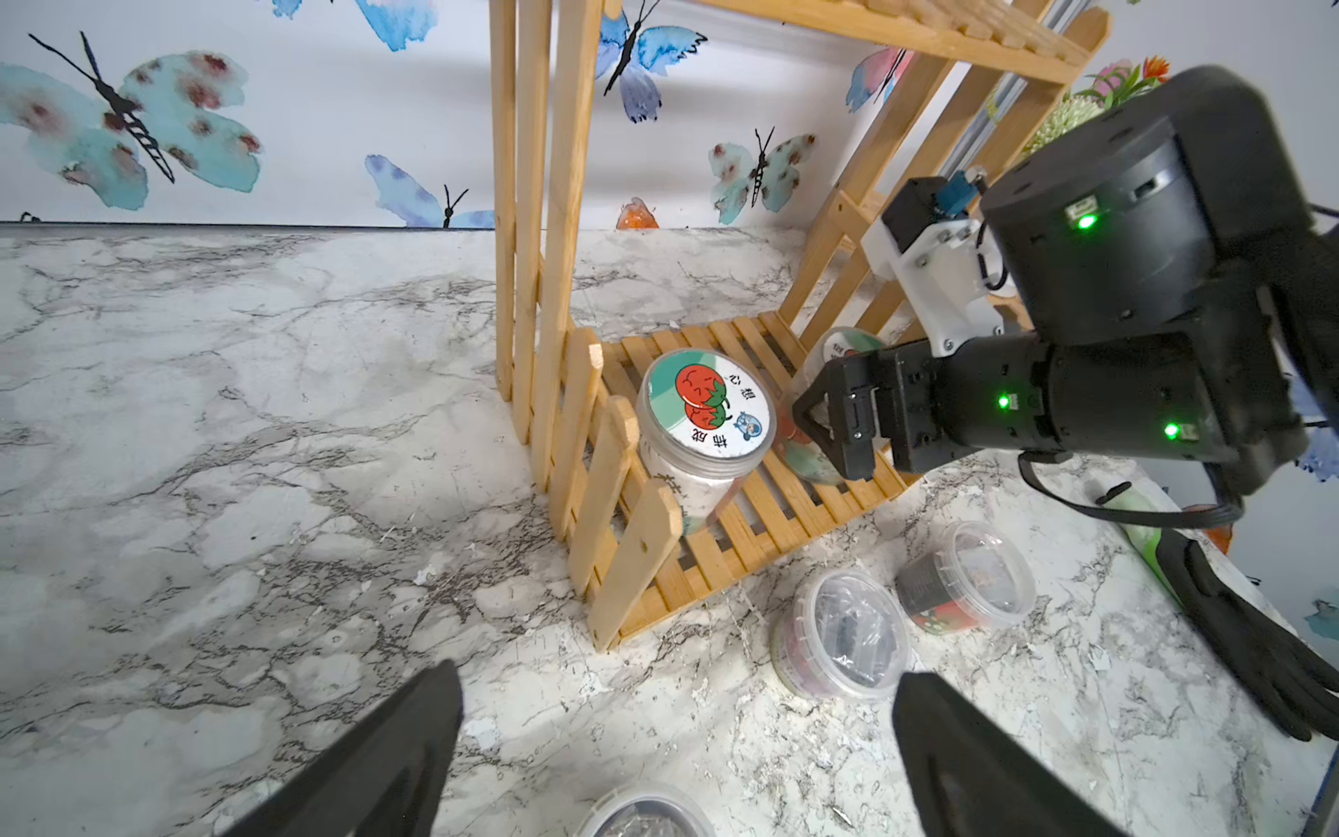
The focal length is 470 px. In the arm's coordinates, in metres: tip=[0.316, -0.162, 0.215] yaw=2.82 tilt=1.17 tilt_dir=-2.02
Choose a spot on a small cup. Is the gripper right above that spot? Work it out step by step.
Small cup: at (969, 585)
Going straight down, the gripper lands at: (568, 781)
Gap right in the picture ≈ 0.240 m
Gap up in the picture ≈ 0.098 m
Picture right, in the arm's axes = (cos(yaw), sin(yaw)) = (cos(2.82), sin(2.82)) = (-0.949, 0.316)
Picture up, in the arm's axes = (-sin(yaw), cos(yaw)) = (-0.316, -0.949)
Move = gap right × picture right + gap up × picture up = 0.240 × (-0.949, 0.316) + 0.098 × (-0.316, -0.949) = (-0.259, -0.017) m
Goal = tip + move = (0.316, -0.162) + (-0.259, -0.017) = (0.057, -0.179) m
Length of the move = √((-0.259)² + (-0.017)²) = 0.260 m
Lined up (within 0.02 m)? 0.260 ≥ 0.02, so no
